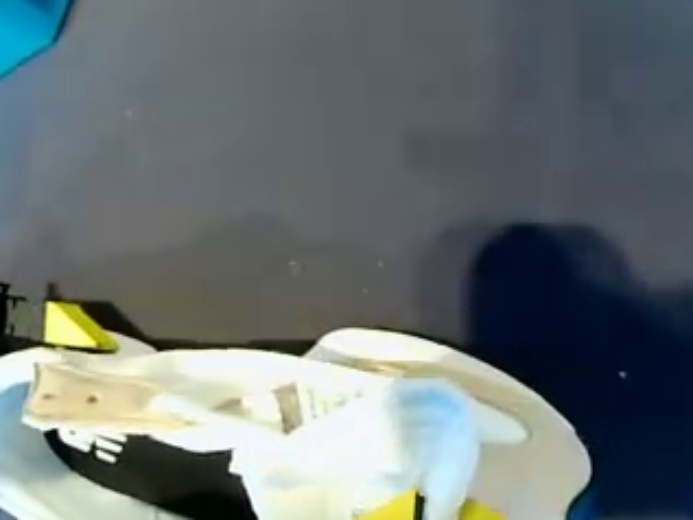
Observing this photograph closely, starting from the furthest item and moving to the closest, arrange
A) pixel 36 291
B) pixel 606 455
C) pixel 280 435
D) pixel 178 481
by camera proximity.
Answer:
pixel 36 291 > pixel 178 481 > pixel 606 455 > pixel 280 435

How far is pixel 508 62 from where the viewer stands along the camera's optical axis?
0.19 meters

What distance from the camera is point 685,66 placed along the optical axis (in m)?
0.16

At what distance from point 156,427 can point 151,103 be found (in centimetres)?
18.3

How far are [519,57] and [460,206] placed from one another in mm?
78

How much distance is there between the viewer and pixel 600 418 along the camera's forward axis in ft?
0.54

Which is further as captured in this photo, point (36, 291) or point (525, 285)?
point (36, 291)

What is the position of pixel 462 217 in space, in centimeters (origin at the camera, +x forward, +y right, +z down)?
(19.0, 4.8, -1.9)

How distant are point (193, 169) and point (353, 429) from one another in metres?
0.17

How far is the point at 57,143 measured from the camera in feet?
0.90

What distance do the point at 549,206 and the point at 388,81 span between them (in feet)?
0.31

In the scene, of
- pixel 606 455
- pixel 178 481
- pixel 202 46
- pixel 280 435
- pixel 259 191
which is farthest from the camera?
pixel 202 46

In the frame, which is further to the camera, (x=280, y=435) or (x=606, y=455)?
(x=606, y=455)

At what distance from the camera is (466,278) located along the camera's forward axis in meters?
0.19

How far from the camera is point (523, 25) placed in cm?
18.9

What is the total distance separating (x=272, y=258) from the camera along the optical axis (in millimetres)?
214

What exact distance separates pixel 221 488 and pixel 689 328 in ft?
0.71

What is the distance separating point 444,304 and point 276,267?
7.9cm

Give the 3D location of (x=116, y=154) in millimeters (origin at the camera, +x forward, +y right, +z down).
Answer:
(252, -142, -67)

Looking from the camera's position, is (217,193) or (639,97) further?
(217,193)

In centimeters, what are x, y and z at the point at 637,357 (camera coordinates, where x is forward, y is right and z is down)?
(16.3, 12.1, 3.9)

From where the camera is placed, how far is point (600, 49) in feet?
0.58

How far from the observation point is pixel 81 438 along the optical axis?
0.641 feet
